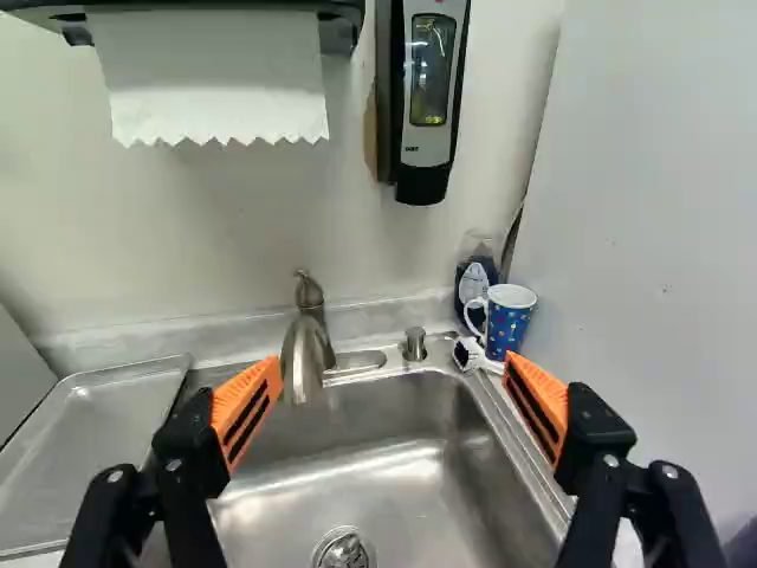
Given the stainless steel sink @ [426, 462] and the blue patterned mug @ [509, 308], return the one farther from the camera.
The stainless steel sink.

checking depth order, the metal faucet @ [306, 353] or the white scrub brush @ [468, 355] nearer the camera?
The metal faucet.

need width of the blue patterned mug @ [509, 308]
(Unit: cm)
Approx. 13.8cm.

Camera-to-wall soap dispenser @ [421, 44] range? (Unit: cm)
Approx. 35.7cm.

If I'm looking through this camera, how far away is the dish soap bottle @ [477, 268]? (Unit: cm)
Approx. 56.9cm.

